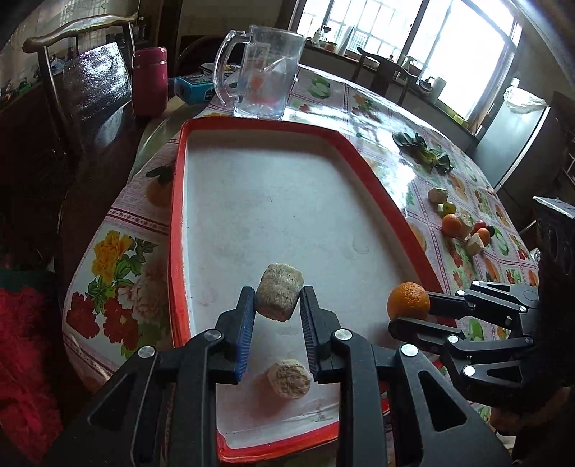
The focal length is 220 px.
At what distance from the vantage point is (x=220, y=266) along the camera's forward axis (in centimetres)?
15.6

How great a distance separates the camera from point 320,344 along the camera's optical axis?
0.247 ft

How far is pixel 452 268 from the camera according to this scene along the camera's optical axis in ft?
0.729

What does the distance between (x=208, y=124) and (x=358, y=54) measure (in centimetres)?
162.3

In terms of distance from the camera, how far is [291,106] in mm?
365

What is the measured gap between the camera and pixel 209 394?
0.053 m

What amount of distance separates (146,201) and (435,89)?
1.972 m

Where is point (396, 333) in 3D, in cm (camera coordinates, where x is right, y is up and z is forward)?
(8.3, -6.7, 12.5)

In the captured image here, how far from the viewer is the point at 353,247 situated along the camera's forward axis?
0.646 ft

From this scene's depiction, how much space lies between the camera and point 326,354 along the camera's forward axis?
0.073 metres

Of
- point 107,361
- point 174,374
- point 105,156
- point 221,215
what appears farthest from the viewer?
point 105,156

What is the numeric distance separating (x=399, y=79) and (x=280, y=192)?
1.676m

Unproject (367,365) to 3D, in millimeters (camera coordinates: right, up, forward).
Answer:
(31, -44, 61)

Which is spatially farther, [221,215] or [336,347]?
[221,215]

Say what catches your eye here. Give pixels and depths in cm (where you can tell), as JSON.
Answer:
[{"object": "chair", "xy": [83, 83]}, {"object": "orange", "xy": [409, 301], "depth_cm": 12.8}, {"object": "maroon flask", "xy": [149, 83], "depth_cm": 26.8}, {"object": "glass mug", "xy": [259, 72]}, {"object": "blue box", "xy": [196, 88], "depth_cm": 28.5}, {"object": "red-rimmed white tray", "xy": [180, 201]}]

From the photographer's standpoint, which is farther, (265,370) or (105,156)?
(105,156)

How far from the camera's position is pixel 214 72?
0.212 meters

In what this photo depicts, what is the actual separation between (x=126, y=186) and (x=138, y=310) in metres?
0.126
